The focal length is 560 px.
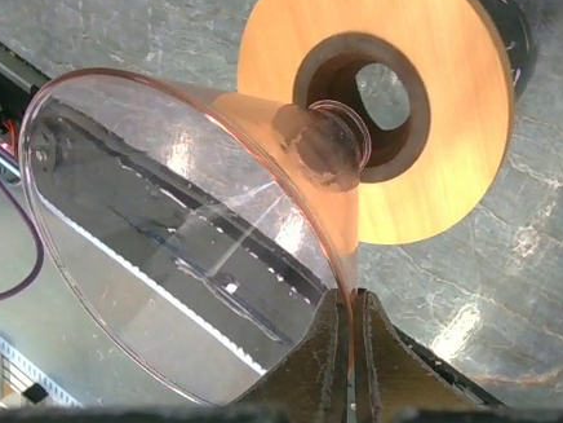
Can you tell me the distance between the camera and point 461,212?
0.22 metres

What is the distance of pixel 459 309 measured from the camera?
0.41 m

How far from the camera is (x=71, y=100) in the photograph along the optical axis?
0.16 meters

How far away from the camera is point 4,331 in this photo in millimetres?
871

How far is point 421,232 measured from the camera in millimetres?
231

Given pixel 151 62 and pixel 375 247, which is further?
pixel 151 62

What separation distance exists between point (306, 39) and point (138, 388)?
2.010ft

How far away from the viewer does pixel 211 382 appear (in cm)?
18.0

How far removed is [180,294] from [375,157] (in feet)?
0.32

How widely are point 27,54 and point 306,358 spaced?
555mm

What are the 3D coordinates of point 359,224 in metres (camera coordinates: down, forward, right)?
(0.006, 0.246, 0.035)

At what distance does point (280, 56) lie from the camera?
0.769ft

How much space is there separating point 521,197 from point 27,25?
0.46m

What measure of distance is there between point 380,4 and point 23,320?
763mm

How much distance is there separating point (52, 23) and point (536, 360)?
1.623 ft

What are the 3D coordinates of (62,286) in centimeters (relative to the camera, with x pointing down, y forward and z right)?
(9.3, 71.8, -26.3)

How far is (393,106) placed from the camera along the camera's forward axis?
36.9 cm

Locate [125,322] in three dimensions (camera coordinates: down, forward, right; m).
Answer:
(0.038, 0.196, -0.052)

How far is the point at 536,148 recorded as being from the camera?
32.7 centimetres

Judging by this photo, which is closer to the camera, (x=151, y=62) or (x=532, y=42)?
(x=532, y=42)

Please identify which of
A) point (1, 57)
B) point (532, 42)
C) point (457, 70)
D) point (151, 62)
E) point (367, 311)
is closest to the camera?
point (367, 311)

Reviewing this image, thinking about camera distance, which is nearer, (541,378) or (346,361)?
(346,361)

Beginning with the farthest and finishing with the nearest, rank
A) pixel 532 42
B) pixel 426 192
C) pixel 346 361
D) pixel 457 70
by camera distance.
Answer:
pixel 532 42, pixel 426 192, pixel 457 70, pixel 346 361
